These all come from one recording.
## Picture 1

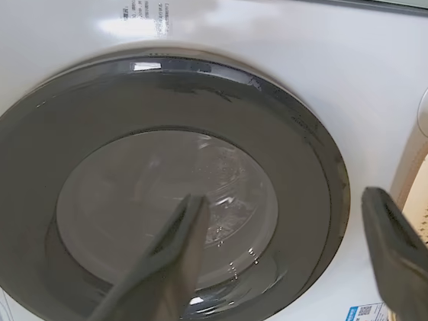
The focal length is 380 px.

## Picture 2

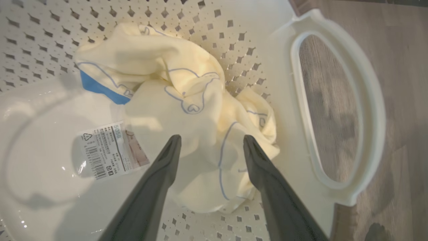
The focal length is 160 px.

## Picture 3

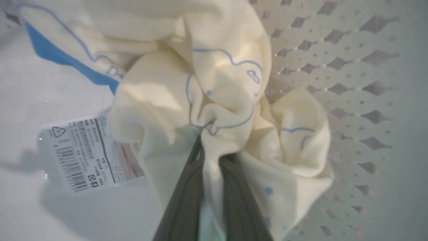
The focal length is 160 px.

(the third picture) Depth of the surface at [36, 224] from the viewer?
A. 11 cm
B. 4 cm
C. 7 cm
A.
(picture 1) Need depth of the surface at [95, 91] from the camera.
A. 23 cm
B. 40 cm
B.
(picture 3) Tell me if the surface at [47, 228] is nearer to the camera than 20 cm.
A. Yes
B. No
A.
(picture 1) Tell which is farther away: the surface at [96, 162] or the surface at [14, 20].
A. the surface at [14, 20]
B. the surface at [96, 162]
B.
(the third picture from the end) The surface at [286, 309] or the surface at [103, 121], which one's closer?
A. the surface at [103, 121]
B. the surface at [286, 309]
A.
